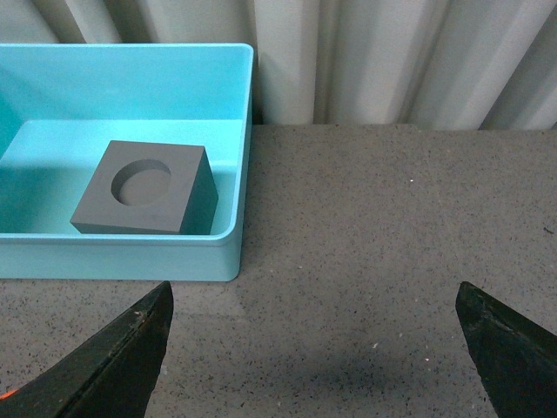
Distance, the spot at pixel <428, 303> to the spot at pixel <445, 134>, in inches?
About 9.1 inches.
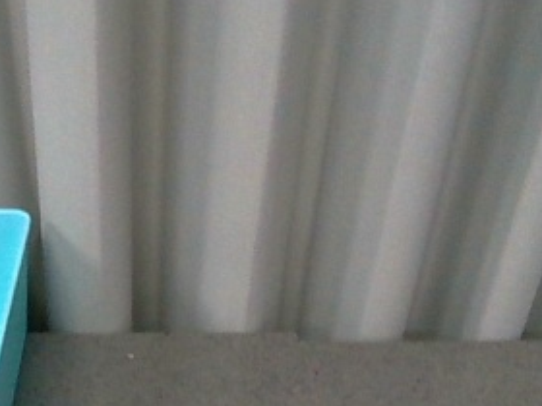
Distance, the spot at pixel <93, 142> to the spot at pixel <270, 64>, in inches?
About 5.0 inches.
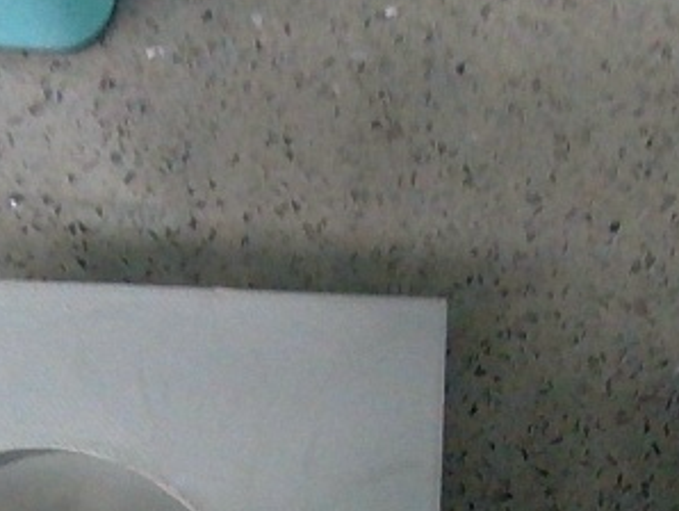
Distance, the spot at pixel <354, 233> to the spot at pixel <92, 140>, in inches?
About 2.3 inches.
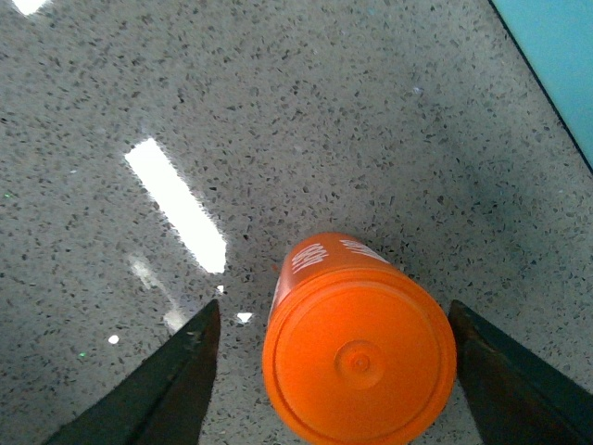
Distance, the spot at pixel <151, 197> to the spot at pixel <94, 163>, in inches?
About 1.1 inches.
